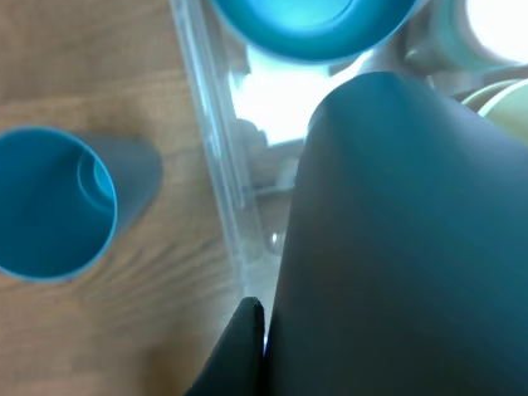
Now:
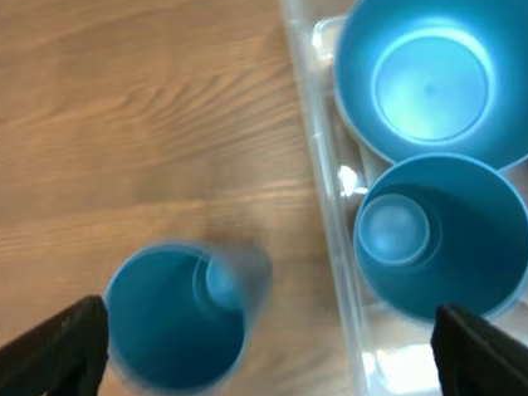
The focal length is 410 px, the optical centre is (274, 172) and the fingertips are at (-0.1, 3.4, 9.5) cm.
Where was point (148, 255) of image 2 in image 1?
[9, 142]
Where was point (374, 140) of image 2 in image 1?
[247, 30]
